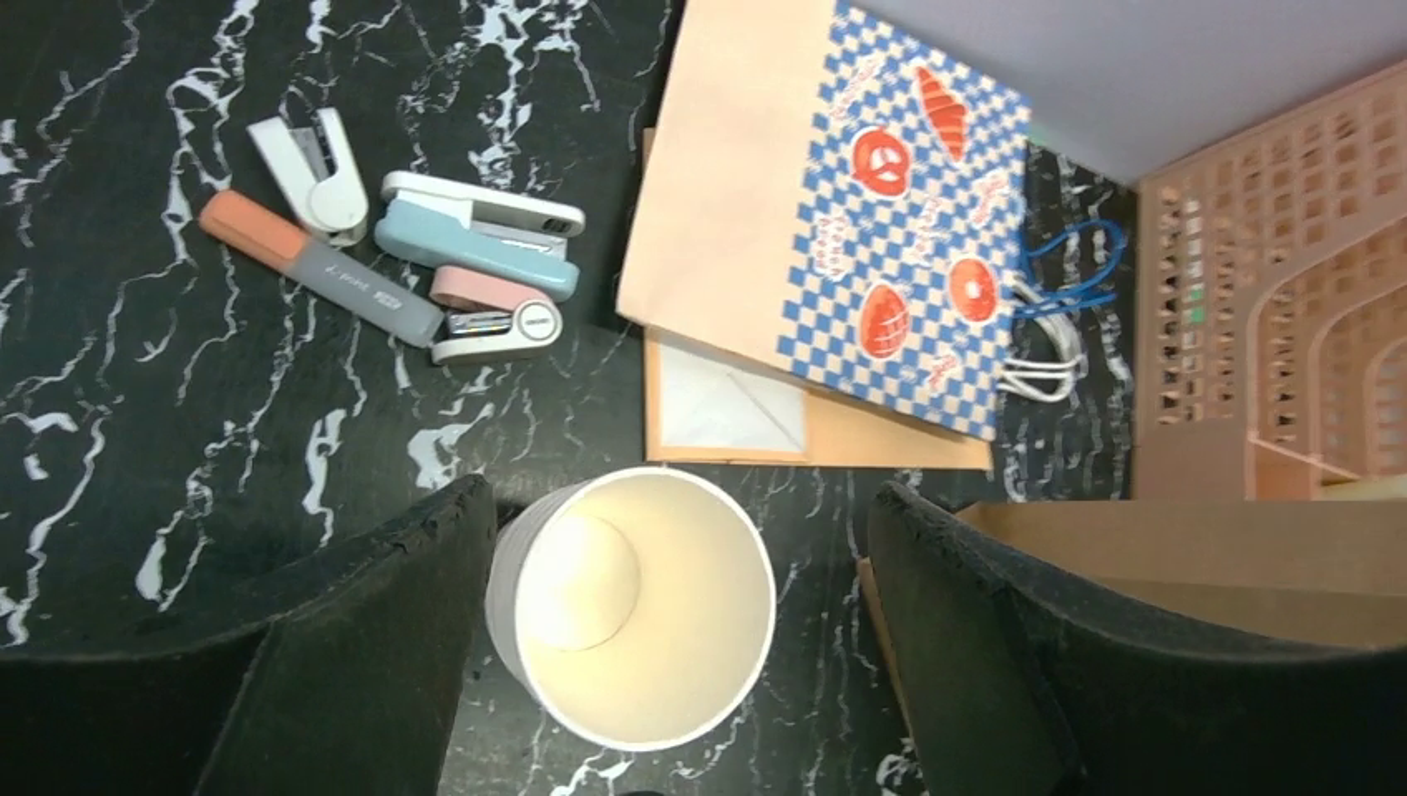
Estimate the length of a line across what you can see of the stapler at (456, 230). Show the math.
Actual span ≈ 9.1 cm
Opposite edges: (386, 215), (562, 253)
Span in the image = √((562 - 386)² + (253 - 215)²) = 180 px
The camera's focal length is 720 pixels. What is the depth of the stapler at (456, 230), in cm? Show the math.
Depth = focal length · actual span / span in the image = 720 · 9.1 / 180 = 36.4 cm
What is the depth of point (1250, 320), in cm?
54.7
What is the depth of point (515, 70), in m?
0.422
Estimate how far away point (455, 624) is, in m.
0.123
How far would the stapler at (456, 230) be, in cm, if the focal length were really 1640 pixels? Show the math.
Depth = focal length · actual span / span in the image = 1640 · 9.1 / 180 = 82.9 cm
